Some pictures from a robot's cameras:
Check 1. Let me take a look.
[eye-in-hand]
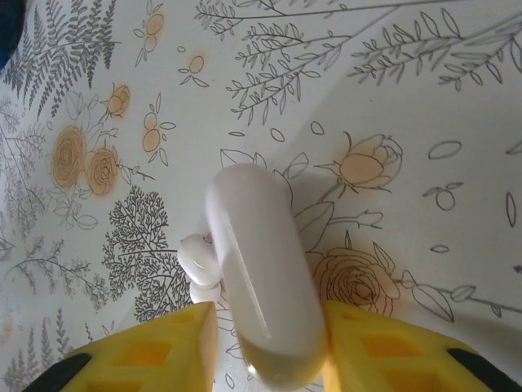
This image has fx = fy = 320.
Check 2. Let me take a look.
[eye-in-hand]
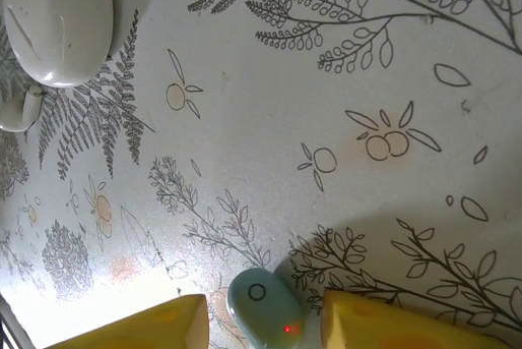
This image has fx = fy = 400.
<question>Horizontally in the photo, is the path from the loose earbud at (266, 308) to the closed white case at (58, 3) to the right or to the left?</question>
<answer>left</answer>
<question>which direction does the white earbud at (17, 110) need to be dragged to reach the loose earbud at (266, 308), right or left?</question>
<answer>right</answer>
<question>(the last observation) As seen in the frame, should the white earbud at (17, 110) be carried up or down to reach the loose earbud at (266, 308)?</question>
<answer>down</answer>
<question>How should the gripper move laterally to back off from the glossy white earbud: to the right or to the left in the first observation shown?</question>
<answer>right</answer>
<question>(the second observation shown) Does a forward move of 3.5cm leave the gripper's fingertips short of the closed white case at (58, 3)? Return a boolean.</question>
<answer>true</answer>
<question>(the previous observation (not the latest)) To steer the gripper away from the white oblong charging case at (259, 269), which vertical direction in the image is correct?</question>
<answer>down</answer>
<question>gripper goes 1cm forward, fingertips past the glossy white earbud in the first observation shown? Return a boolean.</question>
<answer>false</answer>
